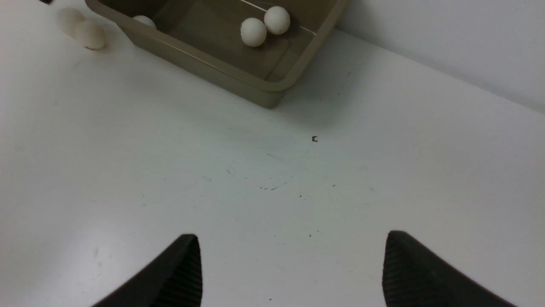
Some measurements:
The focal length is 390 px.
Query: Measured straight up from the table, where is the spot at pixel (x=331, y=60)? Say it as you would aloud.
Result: zero centimetres
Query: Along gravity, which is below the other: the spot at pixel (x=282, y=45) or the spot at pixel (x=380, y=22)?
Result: the spot at pixel (x=282, y=45)
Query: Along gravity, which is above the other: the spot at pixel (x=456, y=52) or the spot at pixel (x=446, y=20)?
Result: the spot at pixel (x=446, y=20)
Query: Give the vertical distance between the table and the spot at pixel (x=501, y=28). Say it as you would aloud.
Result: ten centimetres
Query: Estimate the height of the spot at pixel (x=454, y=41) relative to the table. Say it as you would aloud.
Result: six centimetres
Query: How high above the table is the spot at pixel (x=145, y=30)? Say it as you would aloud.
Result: nine centimetres
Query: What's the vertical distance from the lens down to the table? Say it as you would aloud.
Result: forty-six centimetres
